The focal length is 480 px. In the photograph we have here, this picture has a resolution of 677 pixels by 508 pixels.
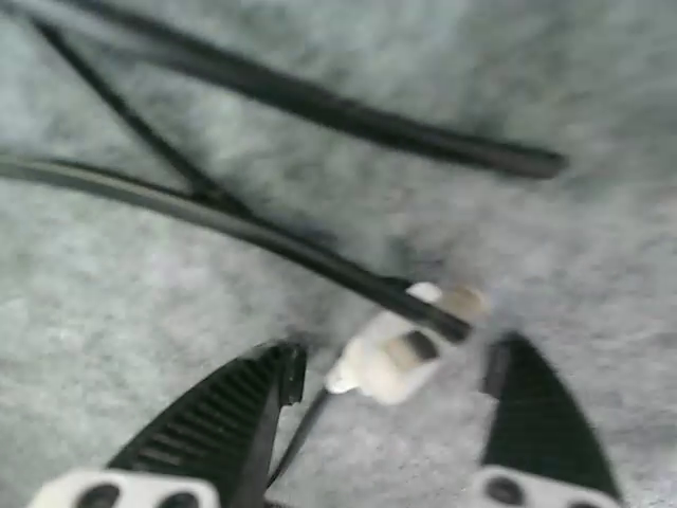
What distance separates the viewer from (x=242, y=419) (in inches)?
3.65

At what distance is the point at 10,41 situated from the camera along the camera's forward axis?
0.073m

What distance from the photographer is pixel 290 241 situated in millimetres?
95

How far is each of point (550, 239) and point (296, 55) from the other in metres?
0.063

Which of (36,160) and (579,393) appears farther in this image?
(579,393)

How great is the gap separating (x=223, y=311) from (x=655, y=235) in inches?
3.82

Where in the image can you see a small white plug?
(385, 359)

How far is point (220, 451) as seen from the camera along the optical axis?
0.277 ft

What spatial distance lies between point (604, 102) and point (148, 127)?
77 millimetres

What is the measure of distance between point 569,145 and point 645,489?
0.542 feet

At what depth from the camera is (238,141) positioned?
3.34 inches

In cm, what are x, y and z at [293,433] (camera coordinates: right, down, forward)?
(-1.8, 5.8, 15.6)

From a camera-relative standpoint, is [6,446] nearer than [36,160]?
No

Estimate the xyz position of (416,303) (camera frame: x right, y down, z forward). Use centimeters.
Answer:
(1.5, 1.0, 10.2)

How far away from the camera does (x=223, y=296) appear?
0.113m

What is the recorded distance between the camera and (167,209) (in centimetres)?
8.9

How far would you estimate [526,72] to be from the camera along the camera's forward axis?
0.075 metres
